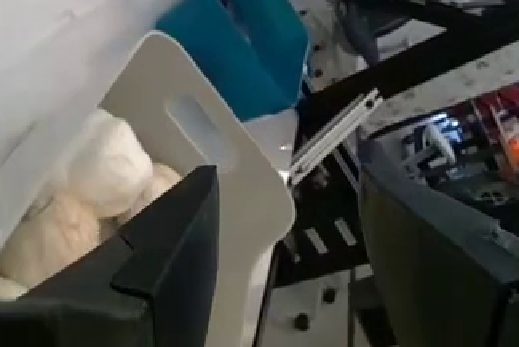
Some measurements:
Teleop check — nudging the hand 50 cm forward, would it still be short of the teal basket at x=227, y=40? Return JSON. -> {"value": false}
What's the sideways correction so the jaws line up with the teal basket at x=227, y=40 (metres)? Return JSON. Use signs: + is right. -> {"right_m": -0.019}
